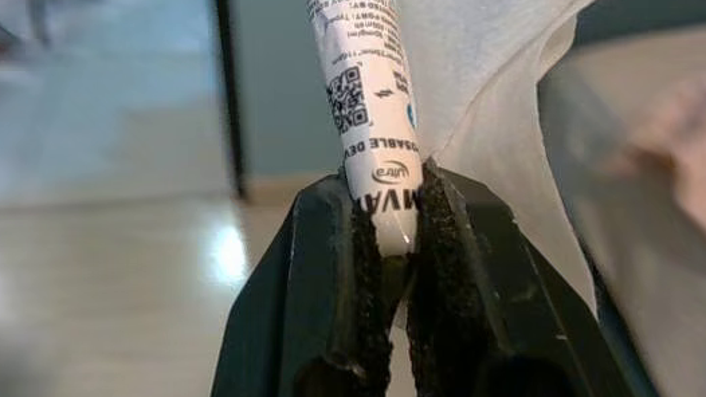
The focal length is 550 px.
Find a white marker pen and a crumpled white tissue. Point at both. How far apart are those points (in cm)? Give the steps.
White marker pen: pixel (348, 11), depth ≈ 10.0 cm
Crumpled white tissue: pixel (529, 52), depth ≈ 11.5 cm
Gap across the image ≈ 3.9 cm
Depth gap = 11.5 − 10.0 = 1.5 cm
Straight-line distance = √(gap across the image² + depth gap²) = √(3.9² + 1.5²) = 4.2 cm
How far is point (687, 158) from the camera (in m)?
0.45
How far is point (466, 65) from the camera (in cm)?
11.6
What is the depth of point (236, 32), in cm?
80.2
